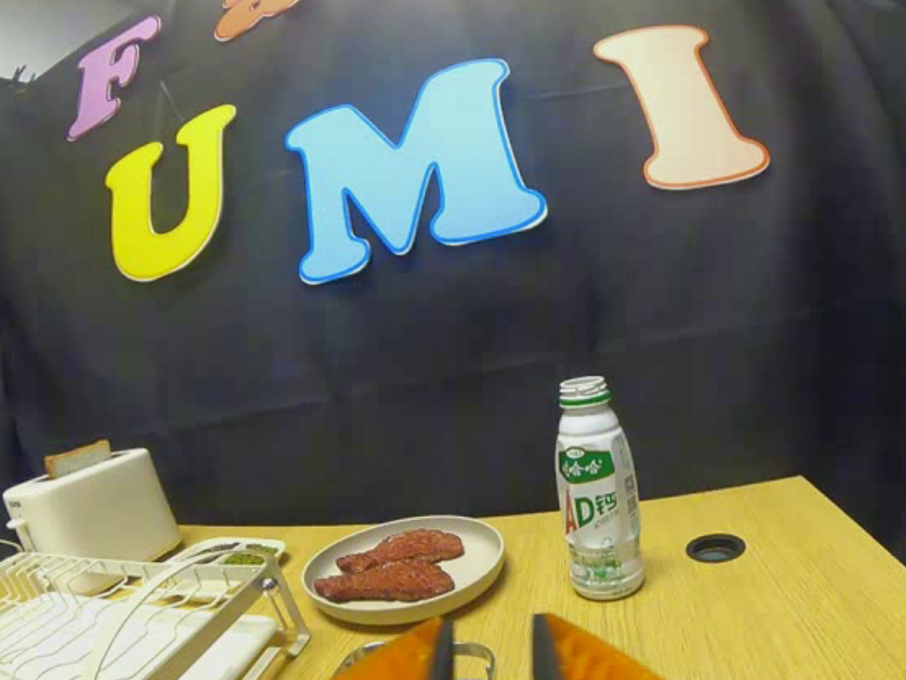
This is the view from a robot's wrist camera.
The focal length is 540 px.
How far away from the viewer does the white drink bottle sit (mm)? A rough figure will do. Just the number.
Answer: 386
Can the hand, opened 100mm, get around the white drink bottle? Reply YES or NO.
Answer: YES
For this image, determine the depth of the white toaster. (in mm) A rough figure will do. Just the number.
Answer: 517
